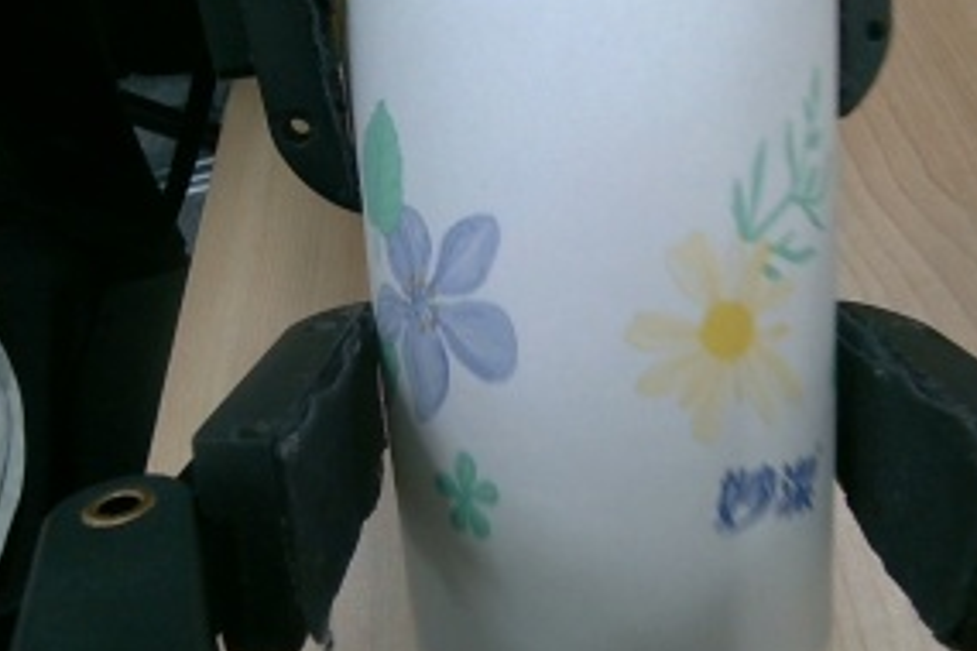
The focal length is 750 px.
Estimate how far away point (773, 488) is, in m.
0.07
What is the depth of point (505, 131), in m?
0.07
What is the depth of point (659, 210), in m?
0.07
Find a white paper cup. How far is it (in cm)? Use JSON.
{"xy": [594, 42], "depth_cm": 6.3}
